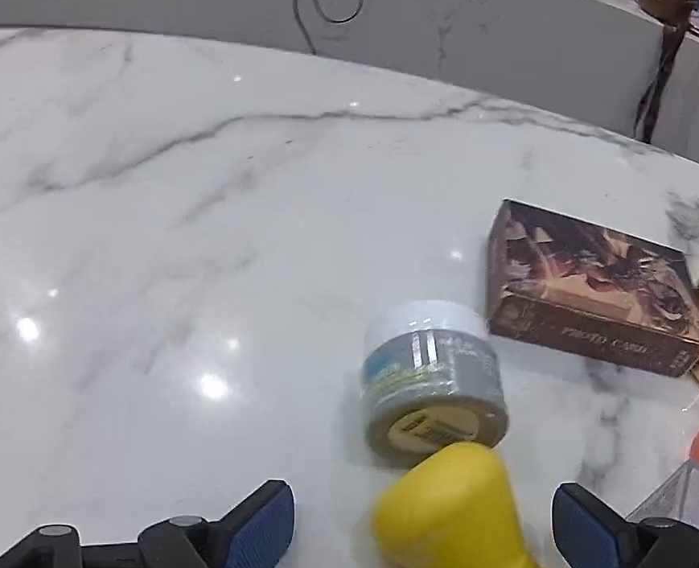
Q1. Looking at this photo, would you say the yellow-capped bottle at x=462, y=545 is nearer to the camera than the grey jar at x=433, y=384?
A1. yes

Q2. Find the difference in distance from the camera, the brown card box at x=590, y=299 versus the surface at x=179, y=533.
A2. 110 mm

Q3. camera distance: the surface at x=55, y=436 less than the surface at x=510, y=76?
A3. yes

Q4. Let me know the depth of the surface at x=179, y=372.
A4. 189 mm

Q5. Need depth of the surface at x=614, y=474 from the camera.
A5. 181 mm

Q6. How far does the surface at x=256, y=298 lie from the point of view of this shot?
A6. 216 mm

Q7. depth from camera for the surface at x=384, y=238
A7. 249 mm

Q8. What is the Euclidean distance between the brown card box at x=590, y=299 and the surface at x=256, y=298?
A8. 121 mm

